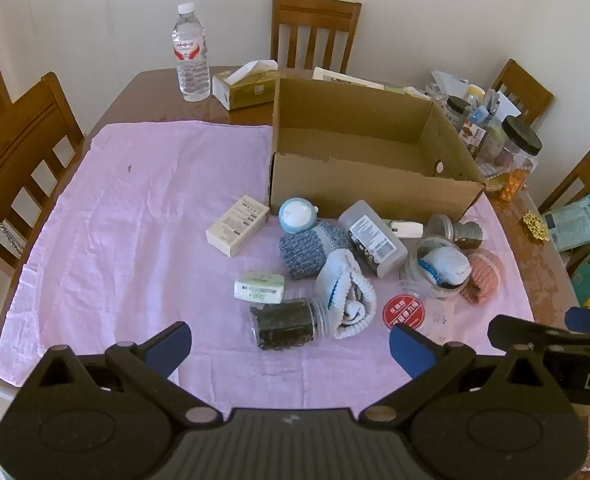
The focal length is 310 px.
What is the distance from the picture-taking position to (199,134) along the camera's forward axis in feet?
1.627

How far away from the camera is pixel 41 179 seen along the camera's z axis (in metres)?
0.502

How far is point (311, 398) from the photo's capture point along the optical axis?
10.86 inches

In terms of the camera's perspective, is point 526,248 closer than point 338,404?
No

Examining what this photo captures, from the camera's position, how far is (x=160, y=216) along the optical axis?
1.260ft

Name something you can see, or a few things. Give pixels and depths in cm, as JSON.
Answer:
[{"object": "dark jar", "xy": [286, 323], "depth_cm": 28.2}, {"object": "green packet", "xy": [260, 287], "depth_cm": 28.2}, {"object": "tissue box", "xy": [250, 86], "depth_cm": 53.6}, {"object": "white box", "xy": [237, 231], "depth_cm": 35.8}, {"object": "pink cloth", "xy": [131, 223], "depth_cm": 37.1}]

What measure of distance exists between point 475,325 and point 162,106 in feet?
2.258

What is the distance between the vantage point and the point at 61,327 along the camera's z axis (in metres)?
0.271

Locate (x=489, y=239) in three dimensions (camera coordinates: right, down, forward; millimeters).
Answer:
(325, -5, 433)

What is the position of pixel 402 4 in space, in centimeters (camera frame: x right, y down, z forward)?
(49.0, -107.3, 100.5)

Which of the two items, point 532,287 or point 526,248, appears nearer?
point 532,287

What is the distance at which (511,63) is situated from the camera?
105.2cm

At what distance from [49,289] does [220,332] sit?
0.241m

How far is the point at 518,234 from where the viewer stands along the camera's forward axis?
1.503 feet

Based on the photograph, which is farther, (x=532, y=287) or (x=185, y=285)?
(x=532, y=287)

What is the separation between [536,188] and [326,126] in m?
1.193

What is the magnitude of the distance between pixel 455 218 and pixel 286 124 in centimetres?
33.0

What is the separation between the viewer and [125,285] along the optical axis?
0.318 m
